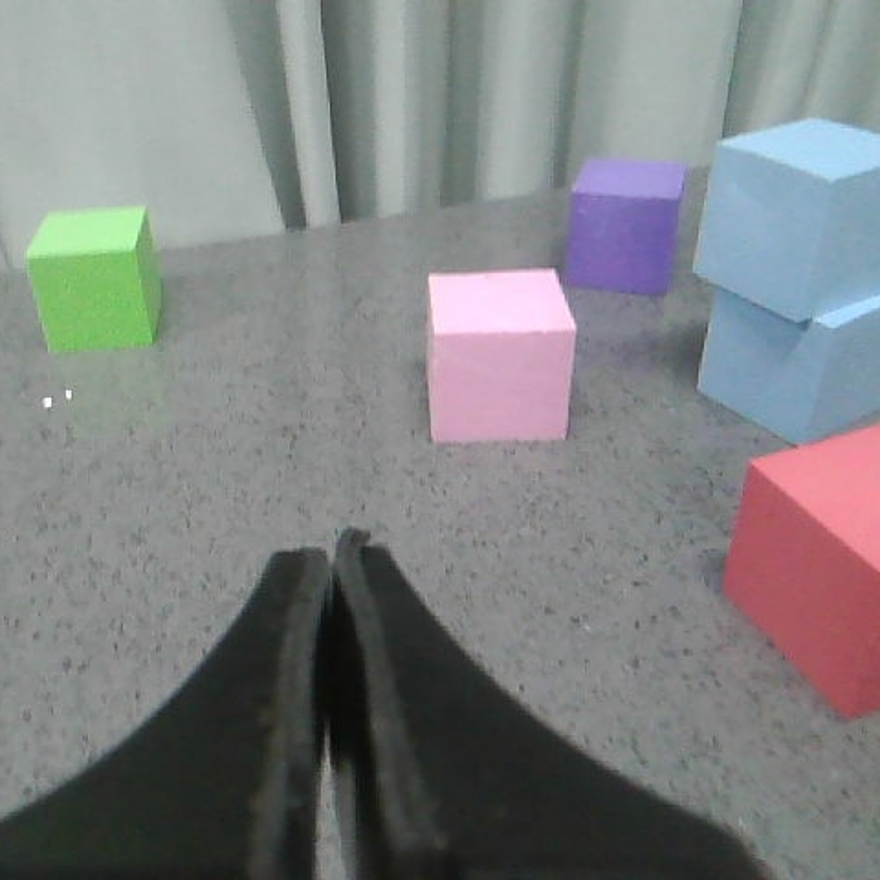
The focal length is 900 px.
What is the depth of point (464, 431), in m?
0.42
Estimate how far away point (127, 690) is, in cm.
31.7
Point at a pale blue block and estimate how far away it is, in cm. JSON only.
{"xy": [809, 202], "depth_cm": 36.0}
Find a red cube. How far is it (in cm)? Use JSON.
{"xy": [822, 550], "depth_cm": 28.4}
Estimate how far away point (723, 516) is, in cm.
37.4
